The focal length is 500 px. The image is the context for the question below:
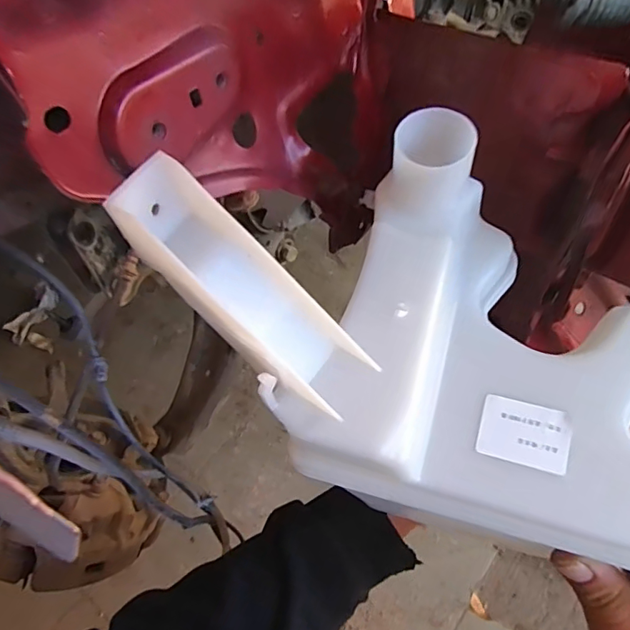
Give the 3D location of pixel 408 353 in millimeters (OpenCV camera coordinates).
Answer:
(42, 18, 219)

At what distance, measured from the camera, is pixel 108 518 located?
547 millimetres

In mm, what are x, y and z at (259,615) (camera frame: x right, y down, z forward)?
(-39, 215, 330)

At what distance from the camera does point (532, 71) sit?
26.0 centimetres

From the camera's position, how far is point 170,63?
0.708 ft

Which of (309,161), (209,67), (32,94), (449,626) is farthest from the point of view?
(449,626)

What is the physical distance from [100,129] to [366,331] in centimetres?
13.5

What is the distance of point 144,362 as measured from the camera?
1.306m

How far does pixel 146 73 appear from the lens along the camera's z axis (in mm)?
211

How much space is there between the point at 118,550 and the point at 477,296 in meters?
0.528

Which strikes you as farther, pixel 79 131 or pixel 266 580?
pixel 266 580

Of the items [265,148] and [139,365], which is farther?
[139,365]

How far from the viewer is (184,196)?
19.8cm

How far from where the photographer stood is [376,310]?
8.95 inches

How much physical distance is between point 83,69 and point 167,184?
0.167 feet

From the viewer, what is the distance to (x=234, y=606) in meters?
0.327

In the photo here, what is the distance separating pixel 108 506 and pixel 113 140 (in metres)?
0.477

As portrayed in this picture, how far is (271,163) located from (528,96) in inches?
5.37

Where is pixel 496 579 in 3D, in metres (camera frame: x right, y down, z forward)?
(0.347, 0.509, 0.889)

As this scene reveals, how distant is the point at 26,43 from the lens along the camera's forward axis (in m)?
0.175

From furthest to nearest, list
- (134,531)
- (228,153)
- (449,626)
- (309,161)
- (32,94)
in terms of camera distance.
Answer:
(449,626) → (134,531) → (309,161) → (228,153) → (32,94)

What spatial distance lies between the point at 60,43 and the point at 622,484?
280 mm

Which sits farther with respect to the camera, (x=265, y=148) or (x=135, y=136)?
(x=265, y=148)
